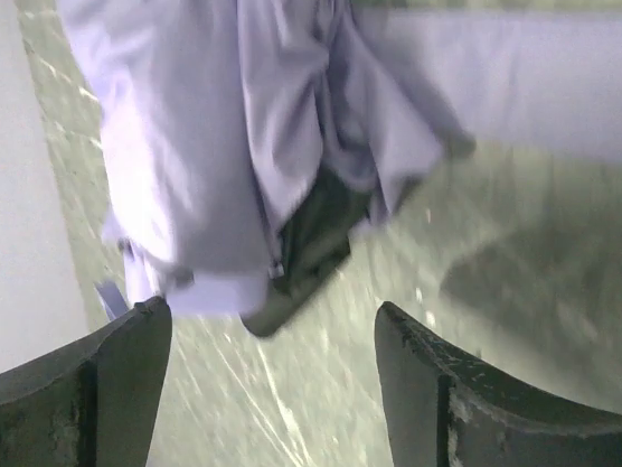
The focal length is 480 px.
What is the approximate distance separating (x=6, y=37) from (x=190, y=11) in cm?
46.3

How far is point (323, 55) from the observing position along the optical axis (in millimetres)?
141

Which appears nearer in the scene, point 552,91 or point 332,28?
point 552,91

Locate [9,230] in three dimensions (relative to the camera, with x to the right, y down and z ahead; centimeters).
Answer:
(-35.9, -0.4, 55.8)

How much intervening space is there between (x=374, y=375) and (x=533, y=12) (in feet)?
0.45

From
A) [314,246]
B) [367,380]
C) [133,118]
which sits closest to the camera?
[133,118]

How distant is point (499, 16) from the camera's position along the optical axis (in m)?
0.12

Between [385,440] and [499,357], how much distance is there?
0.259 ft

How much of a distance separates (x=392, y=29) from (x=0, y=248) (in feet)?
1.90

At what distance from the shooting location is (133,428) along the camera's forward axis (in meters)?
0.11

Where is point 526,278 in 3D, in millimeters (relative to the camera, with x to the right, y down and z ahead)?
(58, 12, 133)

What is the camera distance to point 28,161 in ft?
1.76

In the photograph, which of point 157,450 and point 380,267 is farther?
point 157,450

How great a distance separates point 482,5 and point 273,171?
68 millimetres

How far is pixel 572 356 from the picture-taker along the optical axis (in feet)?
0.42

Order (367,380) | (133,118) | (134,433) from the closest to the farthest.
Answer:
(134,433) → (133,118) → (367,380)

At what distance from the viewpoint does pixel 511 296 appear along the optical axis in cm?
13.7

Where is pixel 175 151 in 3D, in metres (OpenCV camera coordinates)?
(-0.038, -0.023, 0.134)

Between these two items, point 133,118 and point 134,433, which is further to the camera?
point 133,118

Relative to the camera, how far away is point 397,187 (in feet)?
0.51

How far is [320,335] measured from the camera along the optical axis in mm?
217

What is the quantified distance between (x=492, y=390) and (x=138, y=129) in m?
0.11

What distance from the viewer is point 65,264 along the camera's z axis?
0.62 meters
